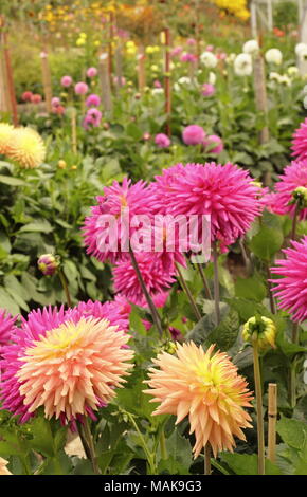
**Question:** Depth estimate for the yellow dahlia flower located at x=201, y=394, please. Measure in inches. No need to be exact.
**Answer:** 64 in or so.

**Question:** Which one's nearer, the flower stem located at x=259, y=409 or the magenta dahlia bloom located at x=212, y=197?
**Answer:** The flower stem is the nearer one.

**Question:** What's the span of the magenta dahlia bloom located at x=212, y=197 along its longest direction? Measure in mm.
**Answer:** I make the magenta dahlia bloom located at x=212, y=197 about 205 mm.

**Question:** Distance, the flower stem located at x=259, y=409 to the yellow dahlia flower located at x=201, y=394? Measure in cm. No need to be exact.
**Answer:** It's about 10 cm.

